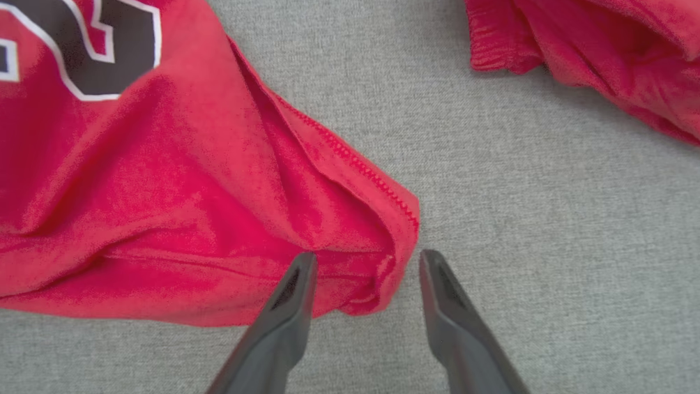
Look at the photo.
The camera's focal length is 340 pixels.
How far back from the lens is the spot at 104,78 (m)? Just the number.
0.138
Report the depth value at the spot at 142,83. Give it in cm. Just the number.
12.6
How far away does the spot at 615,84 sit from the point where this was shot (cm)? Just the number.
13.2
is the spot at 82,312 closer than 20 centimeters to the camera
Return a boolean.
True
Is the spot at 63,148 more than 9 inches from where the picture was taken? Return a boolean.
False
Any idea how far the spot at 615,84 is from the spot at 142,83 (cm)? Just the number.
17.7
